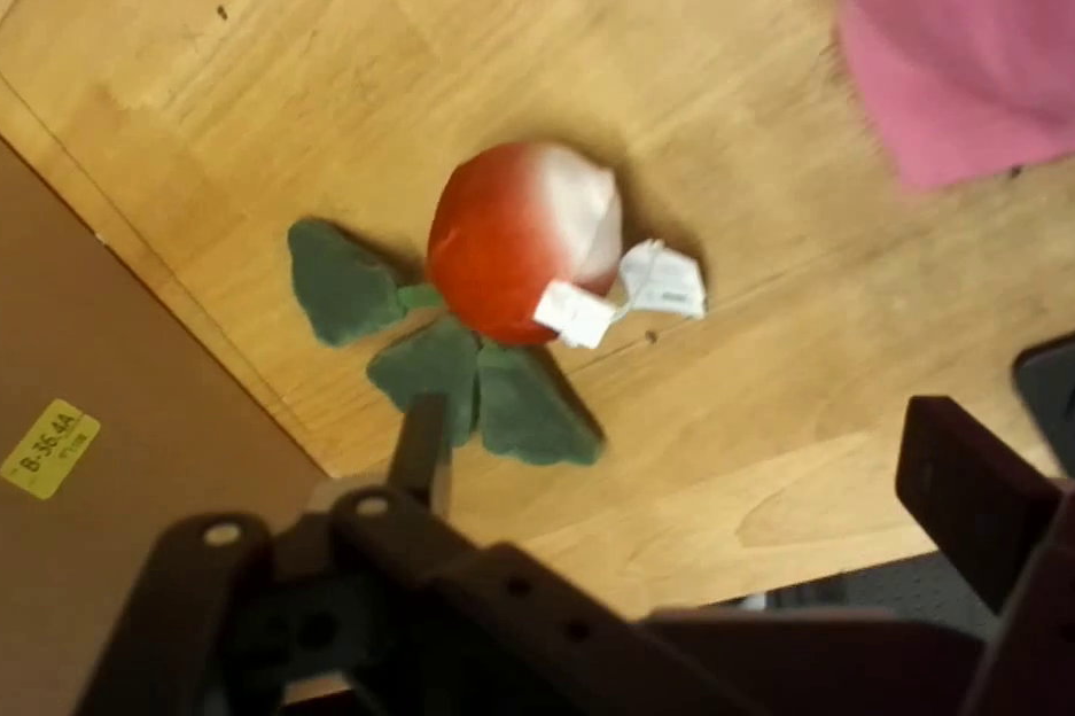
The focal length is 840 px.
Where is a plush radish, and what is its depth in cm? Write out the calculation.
Location: (529, 212)
Edges: (524, 142), (524, 343)
Apparent span = 343 - 142 = 201 px
Real span ~ 7.6 cm
Distance = focal length * real span / apparent span = 840 * 7.6 / 201 = 31.8 cm
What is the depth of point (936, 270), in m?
0.321
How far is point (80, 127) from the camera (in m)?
0.446
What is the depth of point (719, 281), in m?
0.356
